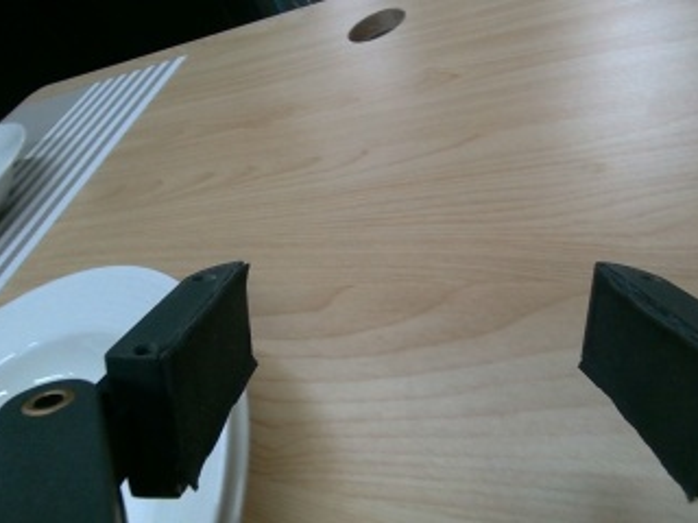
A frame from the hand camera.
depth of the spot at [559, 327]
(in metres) 0.165 metres
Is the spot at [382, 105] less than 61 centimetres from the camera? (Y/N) Y
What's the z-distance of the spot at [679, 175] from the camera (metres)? 0.183 metres
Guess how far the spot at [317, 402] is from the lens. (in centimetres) 18.7 centimetres
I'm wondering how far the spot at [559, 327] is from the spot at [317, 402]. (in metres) 0.096 metres
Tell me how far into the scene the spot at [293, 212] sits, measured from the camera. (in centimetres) 27.0 centimetres
